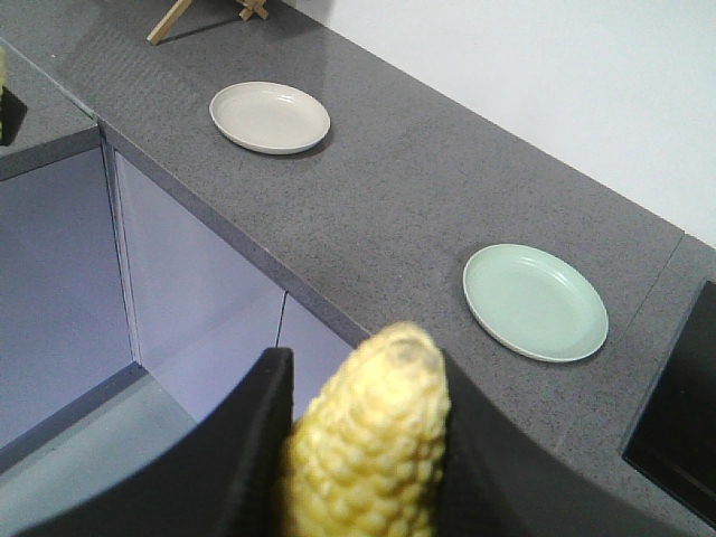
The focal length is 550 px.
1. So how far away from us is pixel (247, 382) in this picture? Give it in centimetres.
10.2 cm from the camera.
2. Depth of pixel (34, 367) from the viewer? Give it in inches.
Roughly 42.8 in.
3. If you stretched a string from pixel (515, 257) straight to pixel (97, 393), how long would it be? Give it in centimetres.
Straight line: 105.6 cm.
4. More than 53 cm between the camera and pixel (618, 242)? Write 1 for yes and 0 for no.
1
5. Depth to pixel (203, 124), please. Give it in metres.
Depth: 0.895 m.
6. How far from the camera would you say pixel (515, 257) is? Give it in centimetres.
It's 80.1 cm away.
